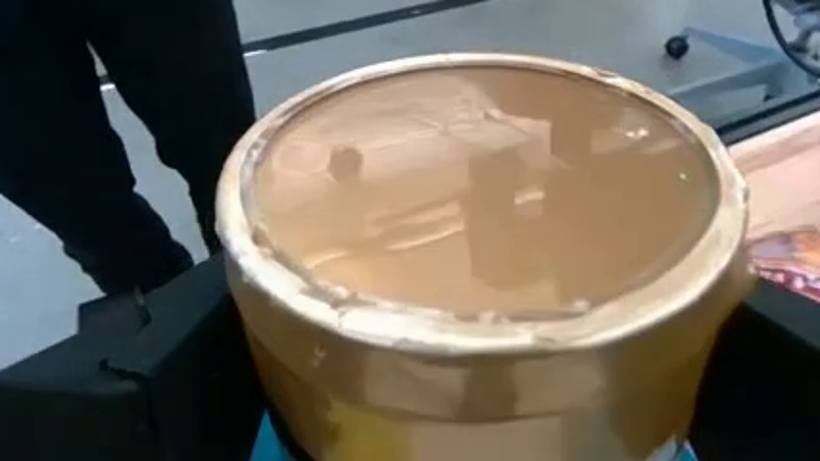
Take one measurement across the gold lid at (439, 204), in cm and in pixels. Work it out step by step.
Real span ≈ 6.3 cm
Endpoints: (220, 212), (743, 193)
Span in pixels = sqrt((743 - 220)^2 + (212 - 193)^2) = 523 px
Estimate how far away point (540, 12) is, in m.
2.081
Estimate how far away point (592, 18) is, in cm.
206.9
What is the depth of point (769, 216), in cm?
32.5
